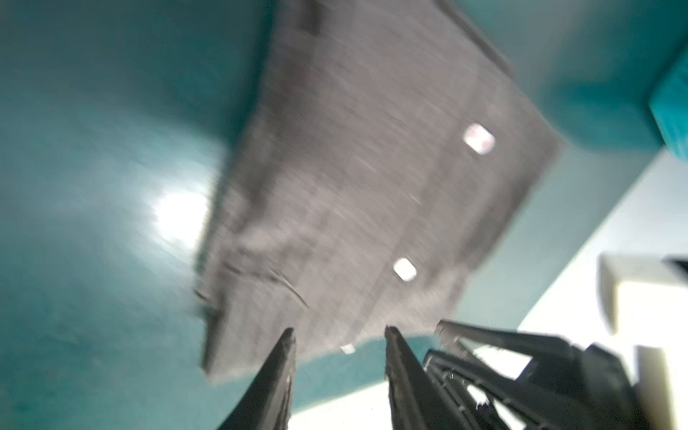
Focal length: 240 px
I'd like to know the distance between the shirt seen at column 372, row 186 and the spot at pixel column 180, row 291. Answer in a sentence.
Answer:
Taking depth into account, the shirt seen at column 372, row 186 and the spot at pixel column 180, row 291 are 132 mm apart.
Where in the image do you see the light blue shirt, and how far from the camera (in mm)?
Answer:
This photo doesn't show any light blue shirt.
